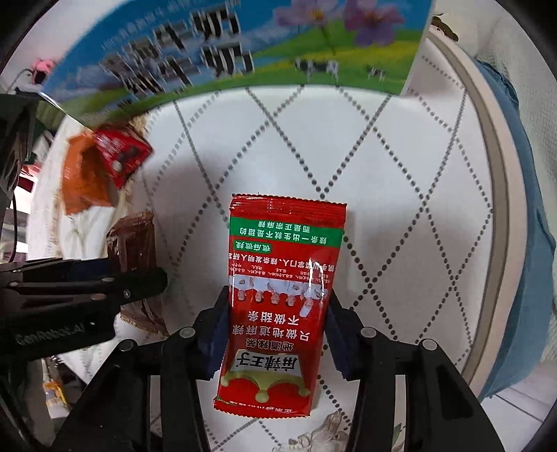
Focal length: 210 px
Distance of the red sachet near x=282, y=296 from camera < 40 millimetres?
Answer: no
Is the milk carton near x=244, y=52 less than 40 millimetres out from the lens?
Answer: no
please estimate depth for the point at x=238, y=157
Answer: 136 millimetres
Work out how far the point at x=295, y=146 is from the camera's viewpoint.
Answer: 130 millimetres
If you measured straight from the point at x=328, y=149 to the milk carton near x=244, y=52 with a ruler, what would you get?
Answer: 89 millimetres
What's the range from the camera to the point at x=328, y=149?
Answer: 127 millimetres
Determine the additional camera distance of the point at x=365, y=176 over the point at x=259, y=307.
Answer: 23 millimetres
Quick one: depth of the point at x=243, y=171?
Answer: 135 millimetres
